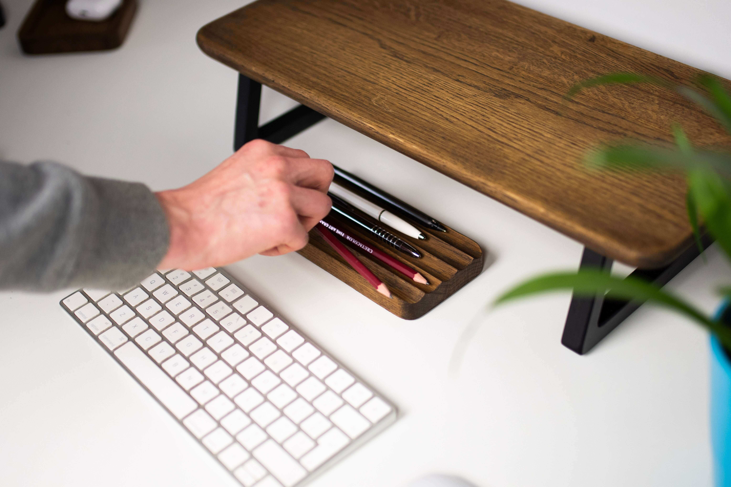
Which one is closer to the lens, the white pen at pixel (376,212) or the keyboard key at pixel (155,380), in this image?
A. the keyboard key B. the white pen
-> A
Quick one: depth of the wooden pencil tray at pixel (406,293)?
A. 0.41 metres B. 0.83 metres C. 1.68 metres D. 3.43 metres
-> B
Based on this photo, what's the distance between the wooden pencil tray at pixel (406,293) and the white pen at pixel (376,212)?
A. 0.10 metres B. 0.02 metres C. 0.01 metres D. 0.05 metres
-> A
How far is the red colored pencil at pixel (376,253) from where the picture was taken?
A. 1.28 metres B. 0.85 metres
-> B
distance the surface at (435,318) and the red colored pencil at pixel (376,253)
A. 0.05 metres B. 0.08 metres
-> B
does the black pen at pixel (389,199) sit further than 2 metres away from the lens
A. Yes B. No
-> B
